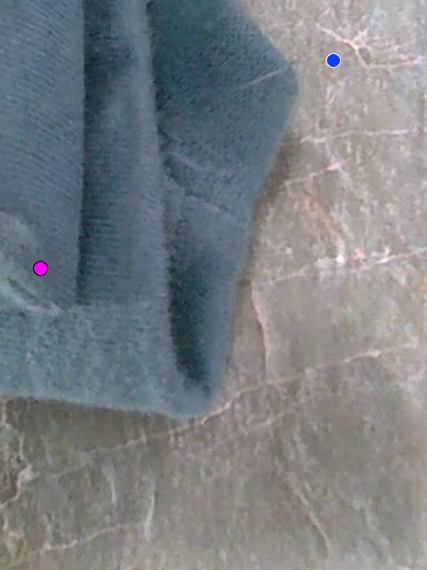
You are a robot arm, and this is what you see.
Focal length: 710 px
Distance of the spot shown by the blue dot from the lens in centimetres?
9.5 cm

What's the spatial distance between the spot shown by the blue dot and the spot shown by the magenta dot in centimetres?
4.9 cm

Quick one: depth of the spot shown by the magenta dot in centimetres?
7.8 cm

